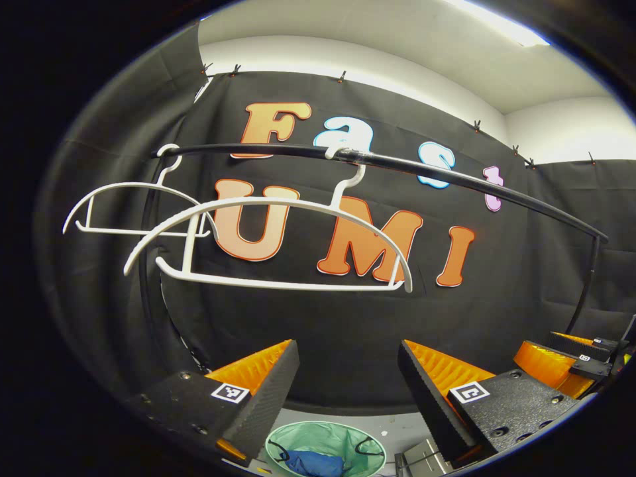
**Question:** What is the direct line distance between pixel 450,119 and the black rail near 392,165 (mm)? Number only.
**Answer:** 945

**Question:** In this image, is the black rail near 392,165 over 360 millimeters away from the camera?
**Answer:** no

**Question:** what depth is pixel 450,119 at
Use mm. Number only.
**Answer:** 742

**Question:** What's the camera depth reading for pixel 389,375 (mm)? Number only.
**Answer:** 804

